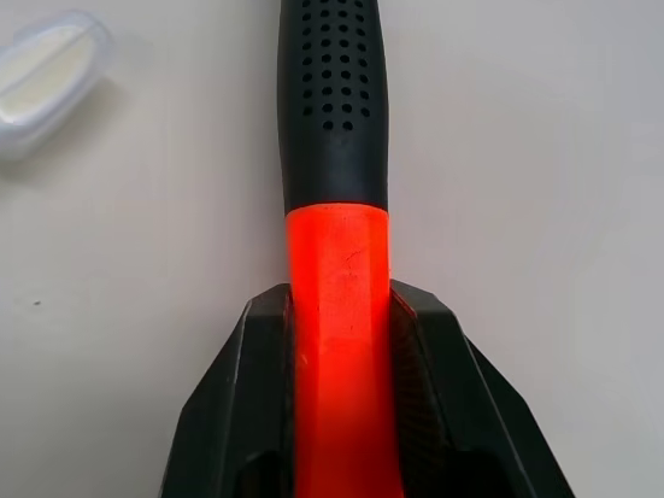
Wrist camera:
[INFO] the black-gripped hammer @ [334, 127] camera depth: 4 inches
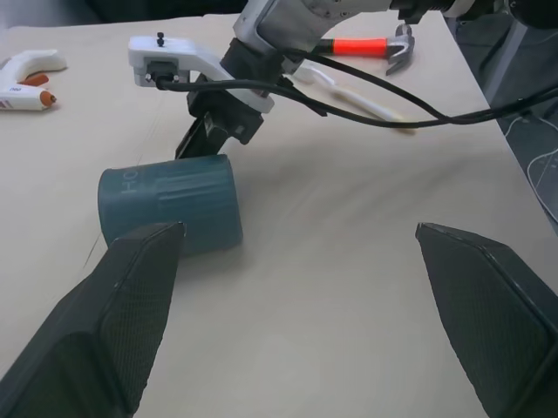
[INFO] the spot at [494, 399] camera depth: 3 inches
